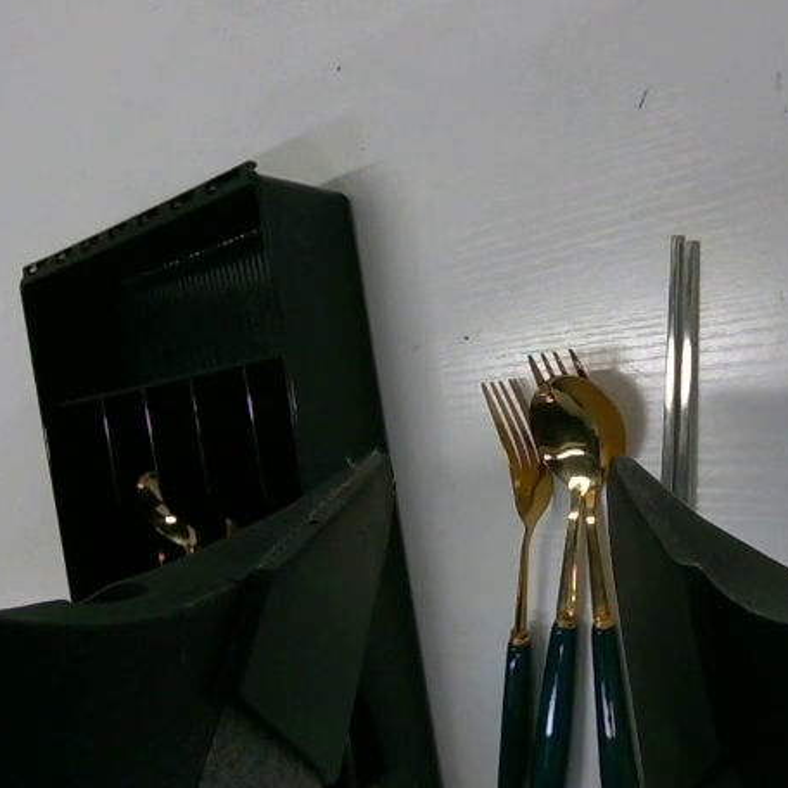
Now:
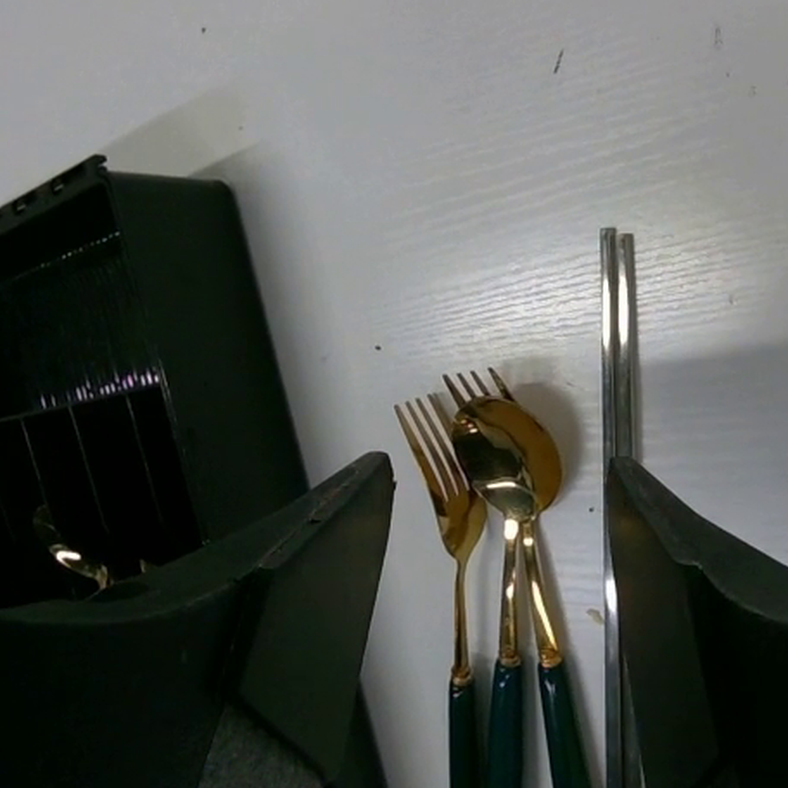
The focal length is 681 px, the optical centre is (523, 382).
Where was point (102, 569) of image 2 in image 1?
[190, 533]
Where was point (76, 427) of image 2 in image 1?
[194, 398]
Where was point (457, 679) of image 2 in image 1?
[515, 640]
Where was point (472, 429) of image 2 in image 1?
[549, 400]
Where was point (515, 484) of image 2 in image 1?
[584, 452]
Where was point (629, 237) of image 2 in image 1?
[696, 244]
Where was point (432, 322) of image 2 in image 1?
[518, 315]
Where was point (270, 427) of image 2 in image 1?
[365, 404]
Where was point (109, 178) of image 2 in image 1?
[259, 181]
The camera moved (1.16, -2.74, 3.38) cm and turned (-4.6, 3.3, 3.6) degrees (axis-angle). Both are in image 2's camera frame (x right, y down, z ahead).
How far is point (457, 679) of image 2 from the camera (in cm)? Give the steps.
In image 1: (515, 640)
Lens distortion: small
Without the rotation = (515, 640) rotated by (4.6, -3.3, -3.6) degrees = (491, 581)
Parallax in y = 581 − 679 = -98 px
Pixels from centre = 581 − 382 = 199 px
Depth = (focal length × move down − pixels from centre × move ahead) ÷ parallax = (681 × (-2.74) − 199 × 3.38) ÷ (-98) = (-1865.94 − 672.62) ÷ (-98) = -2538.56 ÷ (-98) = 25.9 cm
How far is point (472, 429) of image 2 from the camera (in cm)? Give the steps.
In image 1: (549, 400)
Lens distortion: small
Without the rotation = (549, 400) rotated by (4.6, -3.3, -3.6) degrees = (509, 345)
Parallax in y = 345 − 429 = -84 px
Pixels from centre = 345 − 382 = -37 px
Depth = (focal length × move down − pixels from centre × move ahead) ÷ parallax = (681 × (-2.74) − (-37) × 3.38) ÷ (-84) = (-1865.94 − (-125.06)) ÷ (-84) = -1740.88 ÷ (-84) = 20.7 cm
